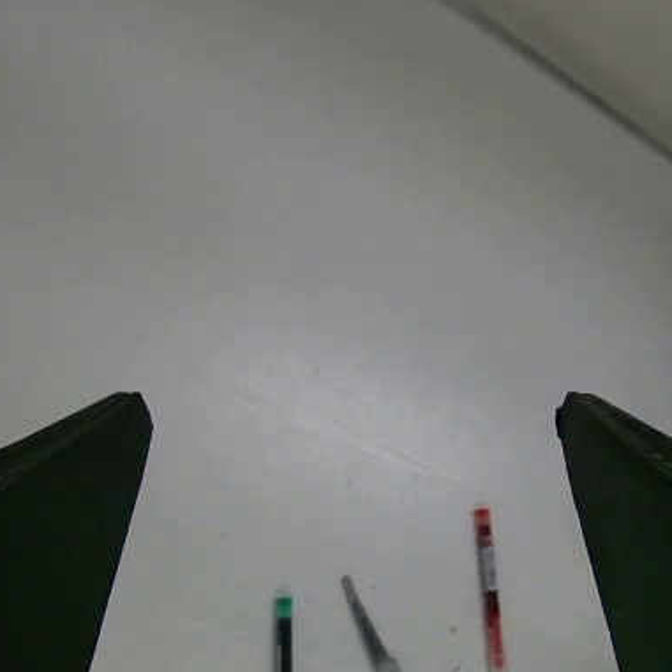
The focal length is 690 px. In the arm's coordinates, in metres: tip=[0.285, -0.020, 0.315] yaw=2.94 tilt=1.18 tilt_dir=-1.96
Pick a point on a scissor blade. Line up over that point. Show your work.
Scissor blade: pixel (369, 637)
Going straight down, the gripper lands at: (158, 473)
Gap right in the picture: about 0.142 m
Gap up in the picture: about -0.105 m
Picture right, in the arm's axes = (cos(yaw), sin(yaw)) = (cos(2.94), sin(2.94)) = (-0.980, 0.200)
Picture up, in the arm's axes = (-sin(yaw), cos(yaw)) = (-0.200, -0.980)
Move = gap right * picture right + gap up * picture up = 0.142 * (-0.980, 0.200) + (-0.105) * (-0.200, -0.980) = (-0.118, 0.131) m
New position = tip + move = (0.285, -0.020) + (-0.118, 0.131) = (0.167, 0.111) m
Length of the move = sqrt((-0.118)^2 + 0.131^2) = 0.176 m
Lined up already (within 0.02 m)? 0.176 >= 0.02, so no
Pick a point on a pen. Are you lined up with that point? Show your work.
Pen: pixel (283, 604)
Going straight down, the gripper lands at: (158, 473)
Gap right in the picture: about 0.082 m
Gap up in the picture: about -0.080 m
Picture right, in the arm's axes = (cos(yaw), sin(yaw)) = (cos(2.94), sin(2.94)) = (-0.980, 0.200)
Picture up, in the arm's axes = (-sin(yaw), cos(yaw)) = (-0.200, -0.980)
Move = gap right * picture right + gap up * picture up = 0.082 * (-0.980, 0.200) + (-0.080) * (-0.200, -0.980) = (-0.064, 0.095) m
New position = tip + move = (0.285, -0.020) + (-0.064, 0.095) = (0.221, 0.075) m
Length of the move = sqrt((-0.064)^2 + 0.095^2) = 0.115 m
Lined up (within 0.02 m)? 0.115 >= 0.02, so no
